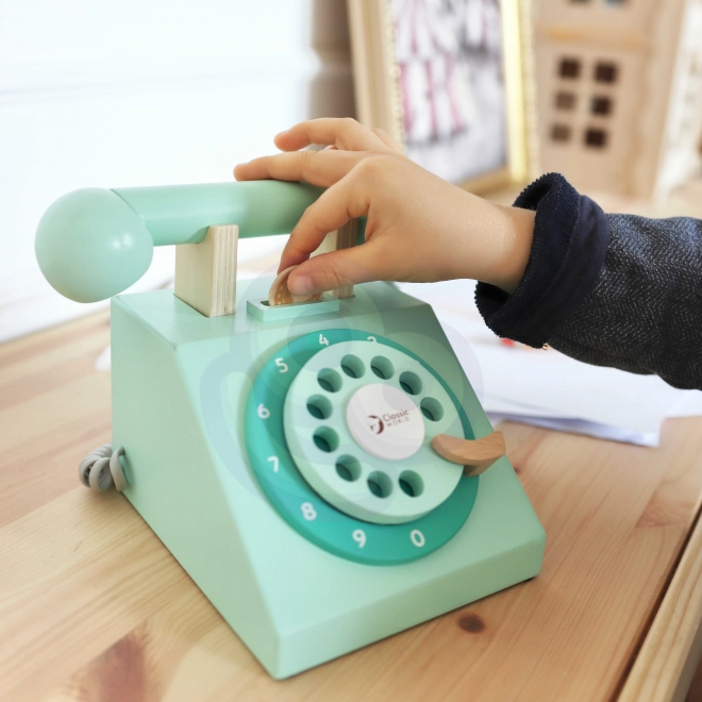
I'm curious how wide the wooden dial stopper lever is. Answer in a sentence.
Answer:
To fit around the wooden dial stopper lever, the fingers should spread 14 millimetres.
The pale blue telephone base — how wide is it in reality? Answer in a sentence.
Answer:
The true width of the pale blue telephone base is 130 millimetres.
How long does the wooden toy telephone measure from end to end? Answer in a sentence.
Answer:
The longest side of the wooden toy telephone is approximately 201 millimetres.
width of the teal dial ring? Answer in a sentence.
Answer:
The width across the teal dial ring works out to 86 millimetres.
